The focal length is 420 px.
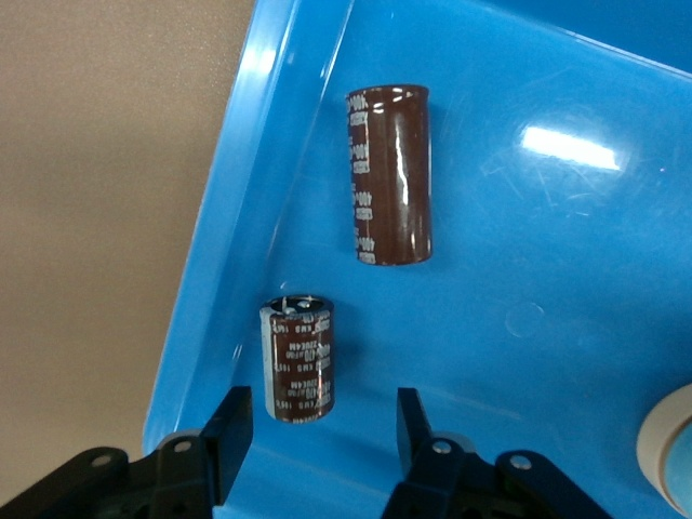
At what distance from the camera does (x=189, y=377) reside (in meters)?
0.17

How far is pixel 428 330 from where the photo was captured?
0.603 feet

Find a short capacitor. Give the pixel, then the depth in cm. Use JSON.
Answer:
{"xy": [298, 357], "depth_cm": 16.3}

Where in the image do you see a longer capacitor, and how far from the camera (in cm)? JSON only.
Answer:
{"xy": [389, 175], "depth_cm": 14.3}

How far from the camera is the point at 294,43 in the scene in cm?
13.9

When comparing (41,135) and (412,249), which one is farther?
(41,135)

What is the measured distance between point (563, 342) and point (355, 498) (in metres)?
0.12

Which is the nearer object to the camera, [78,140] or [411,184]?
[411,184]

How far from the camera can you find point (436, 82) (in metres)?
0.16

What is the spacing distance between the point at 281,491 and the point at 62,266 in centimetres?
14.8

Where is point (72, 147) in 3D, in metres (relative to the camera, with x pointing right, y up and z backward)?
(-0.122, 0.051, -0.183)

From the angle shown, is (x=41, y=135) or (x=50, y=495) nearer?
(x=50, y=495)

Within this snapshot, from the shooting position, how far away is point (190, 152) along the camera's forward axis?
178 mm

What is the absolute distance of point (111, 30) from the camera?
17.0 centimetres

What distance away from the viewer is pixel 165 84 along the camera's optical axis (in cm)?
17.3

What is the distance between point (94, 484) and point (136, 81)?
152 mm

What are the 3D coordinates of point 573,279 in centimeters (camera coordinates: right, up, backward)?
(9.3, -0.6, -17.3)

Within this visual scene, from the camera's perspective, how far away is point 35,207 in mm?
191

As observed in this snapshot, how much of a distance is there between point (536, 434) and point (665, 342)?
0.220 feet
